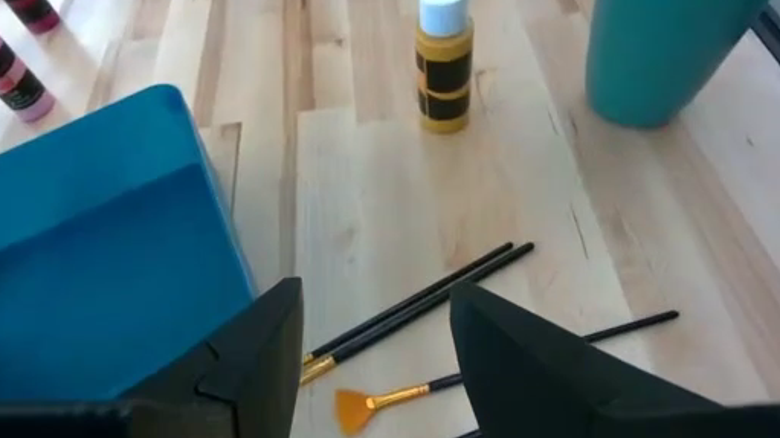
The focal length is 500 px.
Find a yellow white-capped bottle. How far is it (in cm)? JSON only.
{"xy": [444, 28], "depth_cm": 26.8}
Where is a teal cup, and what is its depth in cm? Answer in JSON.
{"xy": [680, 0], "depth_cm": 23.1}
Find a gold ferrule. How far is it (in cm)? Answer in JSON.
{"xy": [322, 363], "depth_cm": 26.5}
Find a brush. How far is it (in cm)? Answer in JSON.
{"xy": [356, 406], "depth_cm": 25.1}
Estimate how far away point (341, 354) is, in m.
0.265
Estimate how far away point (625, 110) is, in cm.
30.1
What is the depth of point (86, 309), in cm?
31.5
